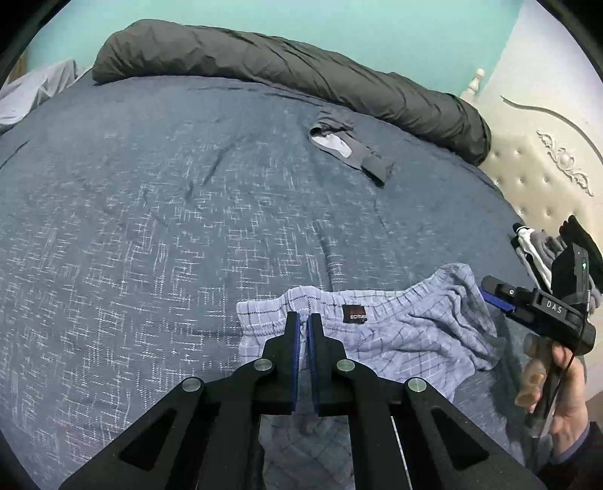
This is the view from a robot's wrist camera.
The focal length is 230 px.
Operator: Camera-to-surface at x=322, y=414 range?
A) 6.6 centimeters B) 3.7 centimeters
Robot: A) 6.6 centimeters
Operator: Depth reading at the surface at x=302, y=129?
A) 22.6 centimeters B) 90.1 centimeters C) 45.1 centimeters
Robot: C) 45.1 centimeters
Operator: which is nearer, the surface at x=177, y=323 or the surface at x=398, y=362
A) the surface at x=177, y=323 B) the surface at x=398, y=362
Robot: A) the surface at x=177, y=323
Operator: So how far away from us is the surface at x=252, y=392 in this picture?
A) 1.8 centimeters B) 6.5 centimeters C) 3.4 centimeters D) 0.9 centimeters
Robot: B) 6.5 centimeters
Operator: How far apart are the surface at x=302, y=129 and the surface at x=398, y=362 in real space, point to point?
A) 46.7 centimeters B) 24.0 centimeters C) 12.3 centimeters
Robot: A) 46.7 centimeters
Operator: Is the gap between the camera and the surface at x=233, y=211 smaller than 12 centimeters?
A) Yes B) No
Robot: B) No
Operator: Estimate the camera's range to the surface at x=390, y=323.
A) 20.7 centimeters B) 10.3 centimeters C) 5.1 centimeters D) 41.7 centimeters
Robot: A) 20.7 centimeters
